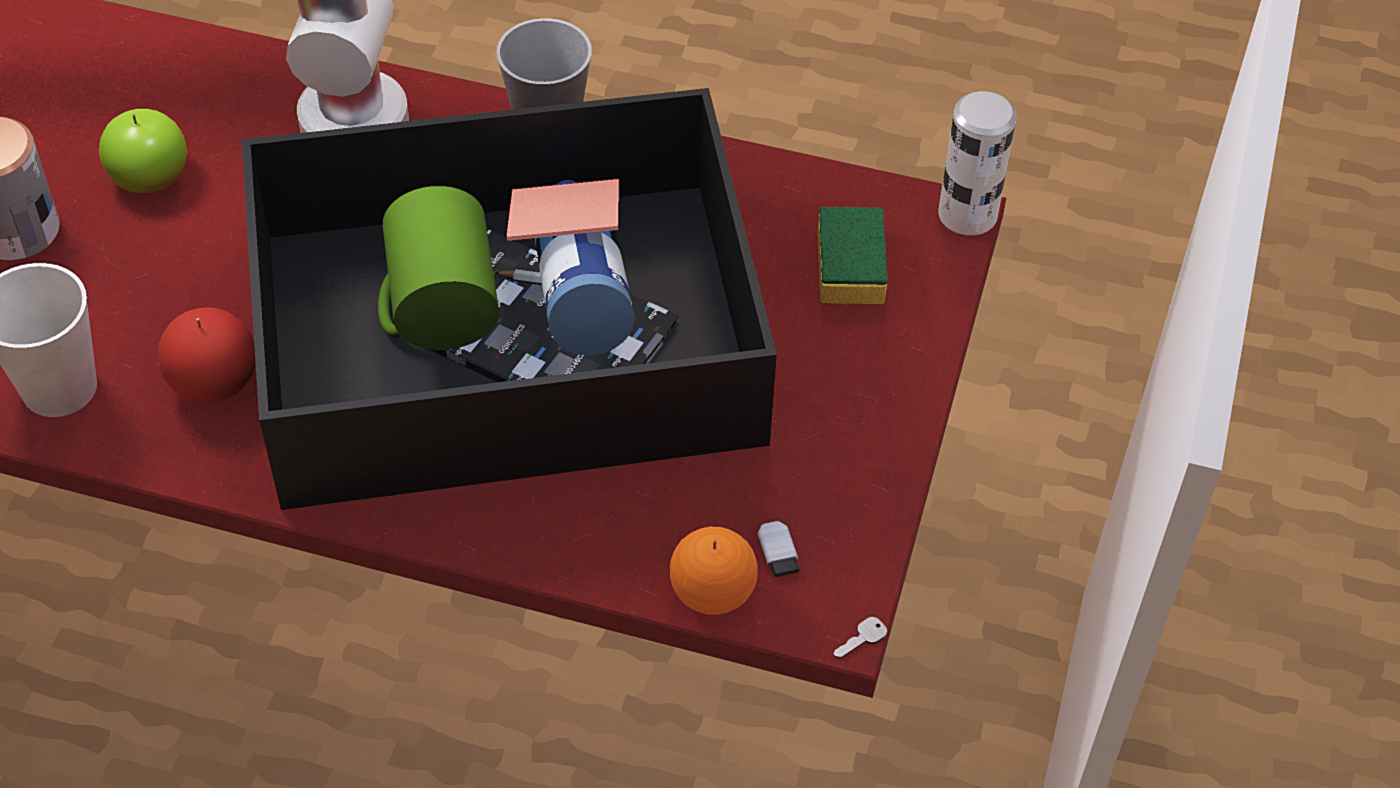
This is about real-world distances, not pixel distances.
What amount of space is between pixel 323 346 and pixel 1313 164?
1534mm

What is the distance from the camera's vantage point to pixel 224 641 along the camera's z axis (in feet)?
7.670

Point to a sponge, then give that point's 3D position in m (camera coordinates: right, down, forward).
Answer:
[852,255], at (0.132, -0.120, 1.846)

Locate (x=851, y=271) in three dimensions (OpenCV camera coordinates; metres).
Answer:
(0.130, -0.105, 1.834)

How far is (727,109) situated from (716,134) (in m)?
1.059

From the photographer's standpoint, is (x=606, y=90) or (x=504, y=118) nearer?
(x=504, y=118)

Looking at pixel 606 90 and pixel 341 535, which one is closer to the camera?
pixel 341 535

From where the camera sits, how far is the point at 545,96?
6.250ft

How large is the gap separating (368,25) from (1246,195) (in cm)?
79.4

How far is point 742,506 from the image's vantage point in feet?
5.648

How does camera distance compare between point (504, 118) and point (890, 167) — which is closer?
point (504, 118)

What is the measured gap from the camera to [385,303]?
1828 mm

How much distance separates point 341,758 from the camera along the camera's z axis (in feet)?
7.392

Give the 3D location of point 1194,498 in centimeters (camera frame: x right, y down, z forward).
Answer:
(30.9, 6.5, 133.2)

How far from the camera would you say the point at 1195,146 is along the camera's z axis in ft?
9.288

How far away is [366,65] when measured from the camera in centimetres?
184.6

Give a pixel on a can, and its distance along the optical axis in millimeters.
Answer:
(976,162), 1828 millimeters

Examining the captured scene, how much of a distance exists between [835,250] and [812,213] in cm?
8.2

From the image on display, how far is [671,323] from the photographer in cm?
181.9
